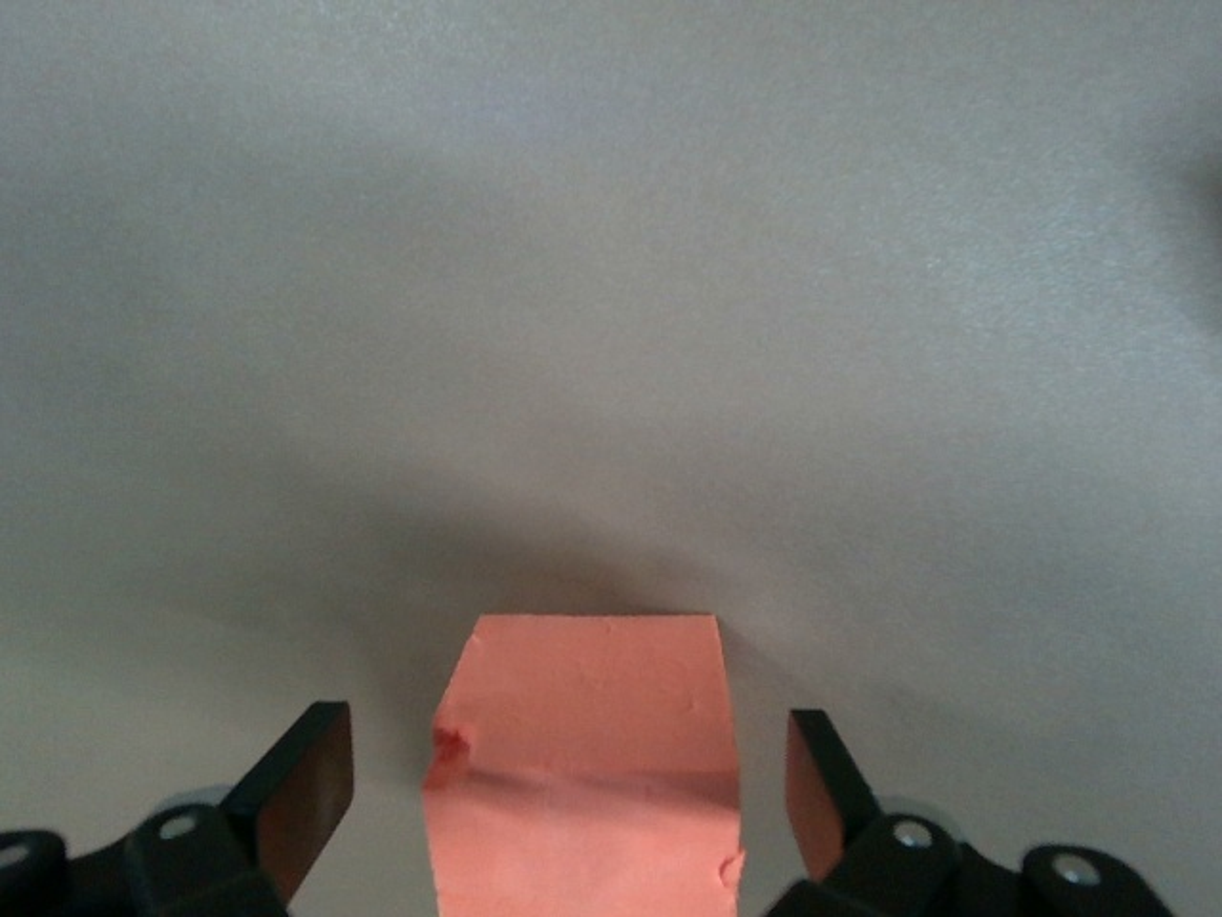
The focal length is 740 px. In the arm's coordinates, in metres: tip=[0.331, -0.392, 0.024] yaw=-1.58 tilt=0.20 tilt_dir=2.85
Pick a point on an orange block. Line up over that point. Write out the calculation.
Orange block: pixel (585, 753)
Going straight down, the gripper lands at: (570, 746)
Gap right in the picture ≈ 0.006 m
Gap up in the picture ≈ 0.014 m
Picture right, in the arm's axes = (cos(yaw), sin(yaw)) = (cos(-1.58), sin(-1.58)) = (-0.009, -1.000)
Picture up, in the arm's axes = (-sin(yaw), cos(yaw)) = (1.000, -0.009)
Move = gap right × picture right + gap up × picture up = 0.006 × (-0.009, -1.000) + 0.014 × (1.000, -0.009) = (0.014, -0.006) m
Goal = tip + move = (0.331, -0.392) + (0.014, -0.006) = (0.345, -0.398) m
Length of the move = √(0.014² + (-0.006)²) = 0.015 m
Lined up before the move (within 0.02 m)? 0.015 < 0.02, so yes
